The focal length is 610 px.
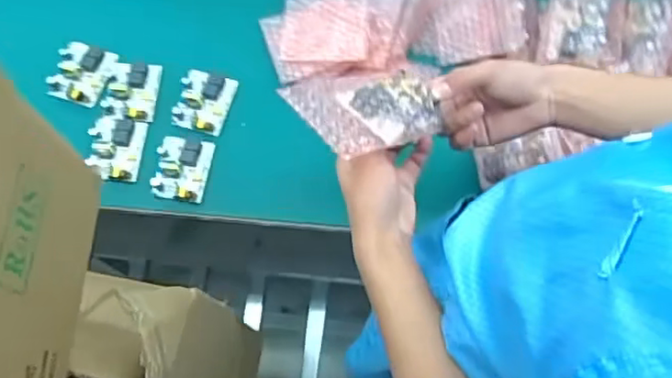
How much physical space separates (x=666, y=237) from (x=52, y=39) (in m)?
0.825

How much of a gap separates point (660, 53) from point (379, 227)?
0.474m

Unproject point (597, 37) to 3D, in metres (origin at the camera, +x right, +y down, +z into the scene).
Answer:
(0.316, -0.183, 0.746)

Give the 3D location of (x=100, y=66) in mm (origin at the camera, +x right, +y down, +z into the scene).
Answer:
(-309, -160, 815)

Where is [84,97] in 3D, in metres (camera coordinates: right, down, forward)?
(-0.327, -0.118, 0.805)

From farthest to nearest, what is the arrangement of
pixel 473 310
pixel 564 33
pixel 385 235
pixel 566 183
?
1. pixel 564 33
2. pixel 385 235
3. pixel 473 310
4. pixel 566 183

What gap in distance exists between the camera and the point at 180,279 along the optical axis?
112.8 centimetres

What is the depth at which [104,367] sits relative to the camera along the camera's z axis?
20.78 inches

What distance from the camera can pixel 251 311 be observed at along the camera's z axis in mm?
1102

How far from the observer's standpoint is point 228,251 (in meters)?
1.148

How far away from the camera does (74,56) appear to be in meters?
0.822

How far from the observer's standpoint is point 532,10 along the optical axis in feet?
2.628

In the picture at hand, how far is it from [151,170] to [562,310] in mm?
584

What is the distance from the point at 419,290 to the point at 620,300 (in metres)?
0.238

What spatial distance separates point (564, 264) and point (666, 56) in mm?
538

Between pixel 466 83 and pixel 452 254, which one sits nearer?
pixel 452 254

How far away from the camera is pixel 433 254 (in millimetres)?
564

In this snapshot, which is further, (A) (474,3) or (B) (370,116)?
(A) (474,3)

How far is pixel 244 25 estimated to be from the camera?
35.18 inches

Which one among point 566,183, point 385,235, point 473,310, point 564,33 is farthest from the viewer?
point 564,33

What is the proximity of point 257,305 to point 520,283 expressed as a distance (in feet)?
2.625

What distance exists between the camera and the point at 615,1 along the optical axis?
2.486 feet

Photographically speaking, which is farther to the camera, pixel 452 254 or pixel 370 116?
pixel 370 116
